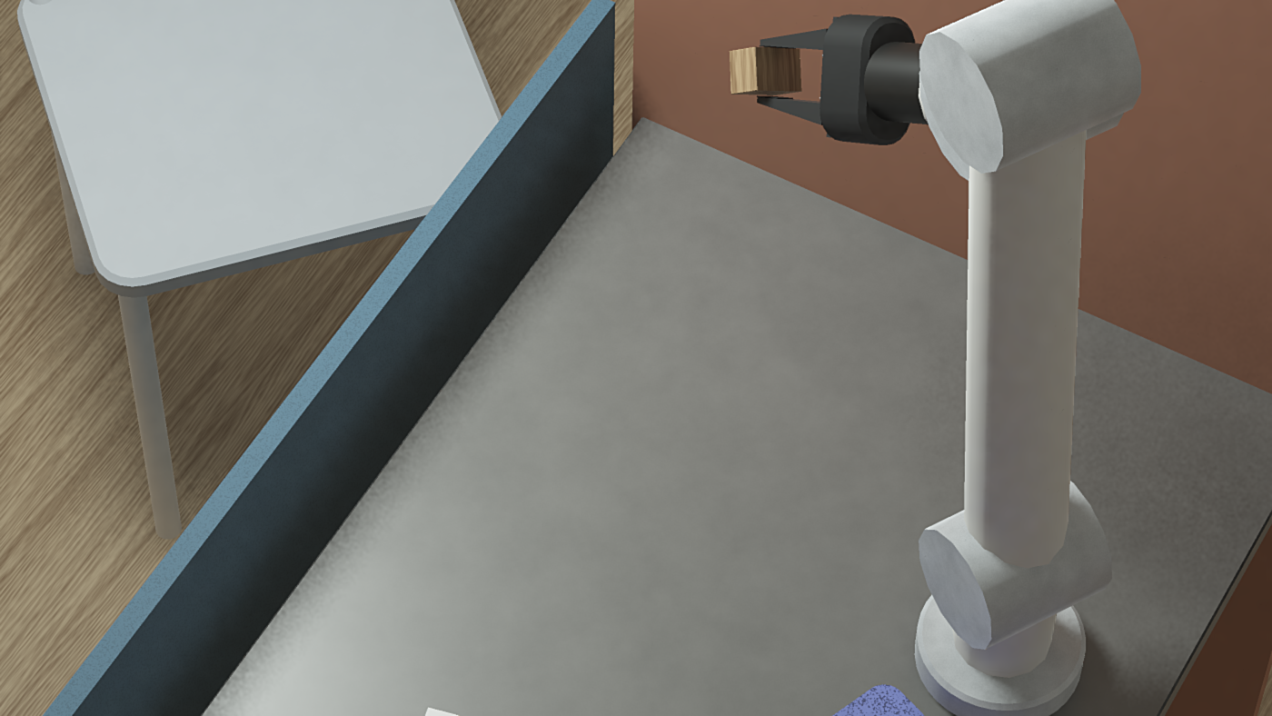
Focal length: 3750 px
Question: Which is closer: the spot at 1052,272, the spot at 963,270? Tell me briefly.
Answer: That's the spot at 1052,272.

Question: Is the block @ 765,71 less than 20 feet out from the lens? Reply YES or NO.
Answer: YES

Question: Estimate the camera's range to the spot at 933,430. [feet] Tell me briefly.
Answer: Around 10.7 feet.

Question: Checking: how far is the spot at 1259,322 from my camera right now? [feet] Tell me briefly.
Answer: It's about 10.6 feet away.

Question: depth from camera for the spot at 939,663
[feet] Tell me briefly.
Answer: Roughly 10.1 feet from the viewpoint.

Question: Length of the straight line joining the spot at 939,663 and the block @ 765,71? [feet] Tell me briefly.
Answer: About 1.7 feet apart.

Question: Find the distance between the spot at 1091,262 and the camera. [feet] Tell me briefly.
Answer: That's 10.8 feet.

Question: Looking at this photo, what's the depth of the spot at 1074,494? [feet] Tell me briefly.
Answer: Looks like 9.8 feet.

